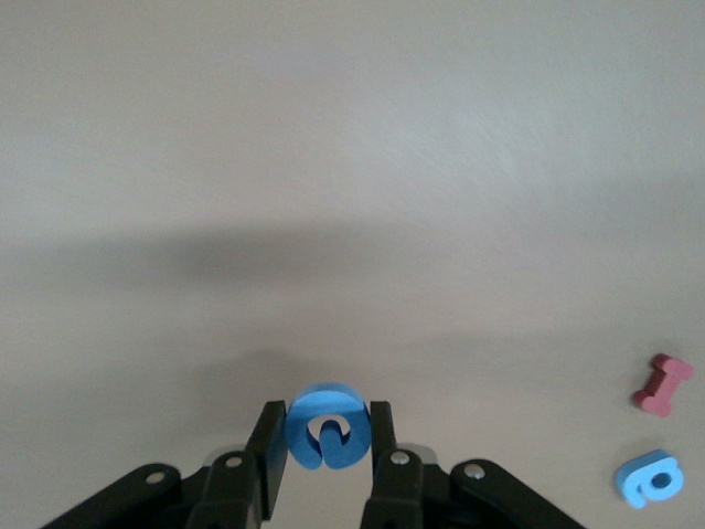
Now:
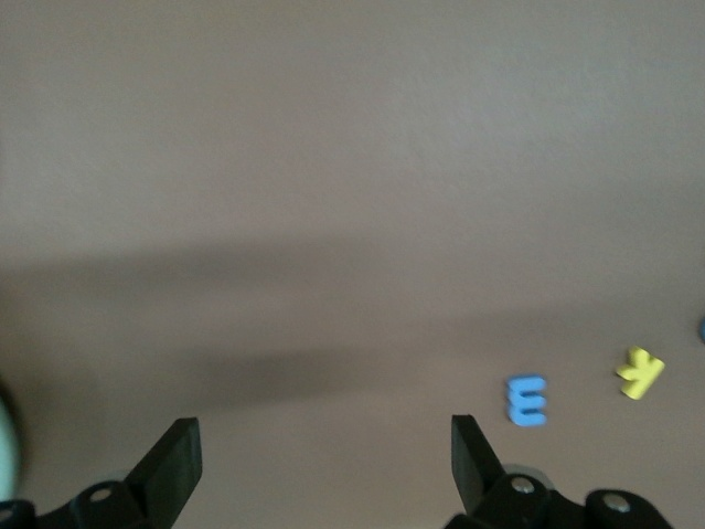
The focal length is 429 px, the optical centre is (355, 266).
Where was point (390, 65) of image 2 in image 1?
[211, 151]
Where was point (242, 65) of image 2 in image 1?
[24, 146]
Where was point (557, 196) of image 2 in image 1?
[431, 317]
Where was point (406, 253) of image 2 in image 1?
[241, 381]
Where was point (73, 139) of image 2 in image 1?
out of view
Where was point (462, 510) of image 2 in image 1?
on the gripper
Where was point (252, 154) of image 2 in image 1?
[43, 255]
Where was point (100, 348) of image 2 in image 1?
out of view
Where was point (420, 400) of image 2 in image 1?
out of view
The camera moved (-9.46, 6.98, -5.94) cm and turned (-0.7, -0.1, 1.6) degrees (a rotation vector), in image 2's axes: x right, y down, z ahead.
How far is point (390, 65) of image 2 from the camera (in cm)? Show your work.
In image 1: (211, 151)
Lens distortion: small
Corrected for the turn = (211, 151) rotated by (0.7, 0.1, -1.6) degrees = (208, 150)
Disparity in x = 208 − 390 = -182 px
Pixels from centre = 208 − 355 = -147 px
Depth = (focal length × move right − pixels from centre × move ahead) ÷ disparity = (429 × (-9.46) − (-147) × (-5.94)) ÷ (-182) = (-4058.34 − 873.18) ÷ (-182) = -4931.52 ÷ (-182) = 27.1 cm
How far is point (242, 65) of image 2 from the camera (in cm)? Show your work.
In image 1: (24, 146)
Lens distortion: small
Corrected for the turn = (24, 146) rotated by (0.7, 0.1, -1.6) degrees = (21, 150)
Disparity in x = 21 − 242 = -221 px
Pixels from centre = 21 − 355 = -334 px
Depth = (focal length × move right − pixels from centre × move ahead) ÷ disparity = (429 × (-9.46) − (-334) × (-5.94)) ÷ (-221) = (-4058.34 − 1983.96) ÷ (-221) = -6042.3 ÷ (-221) = 27.3 cm
